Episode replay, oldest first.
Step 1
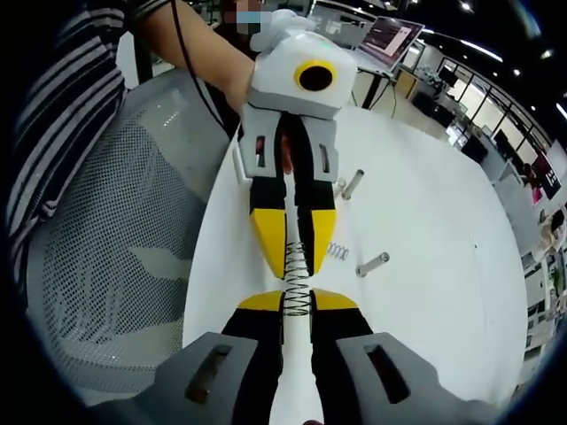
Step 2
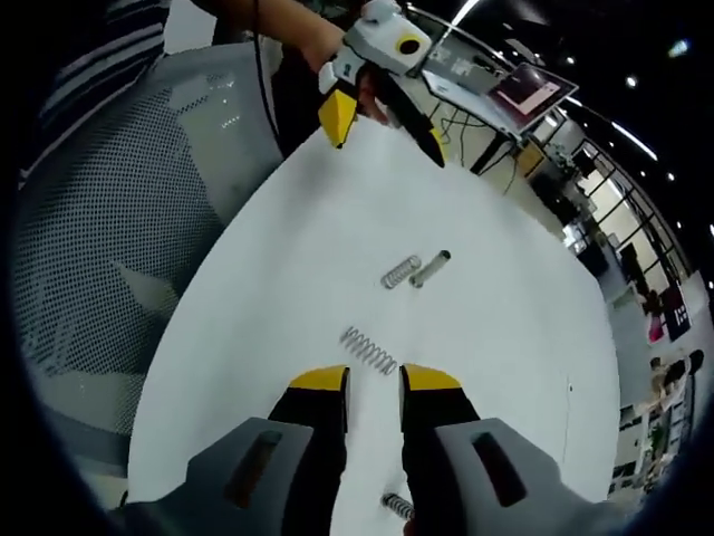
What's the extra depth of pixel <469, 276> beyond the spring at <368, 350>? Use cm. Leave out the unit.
10.5
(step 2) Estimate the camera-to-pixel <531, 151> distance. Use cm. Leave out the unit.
368.9
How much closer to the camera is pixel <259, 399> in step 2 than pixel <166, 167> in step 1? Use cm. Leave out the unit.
6.4
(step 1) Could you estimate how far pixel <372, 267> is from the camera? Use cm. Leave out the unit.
19.6
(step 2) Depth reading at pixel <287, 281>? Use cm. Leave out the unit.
20.1
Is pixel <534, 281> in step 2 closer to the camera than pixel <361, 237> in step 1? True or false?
False
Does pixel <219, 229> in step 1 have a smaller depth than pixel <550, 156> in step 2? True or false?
True
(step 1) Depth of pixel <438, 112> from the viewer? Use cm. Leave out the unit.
327.0
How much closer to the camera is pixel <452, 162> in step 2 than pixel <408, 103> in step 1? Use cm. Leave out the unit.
316.2
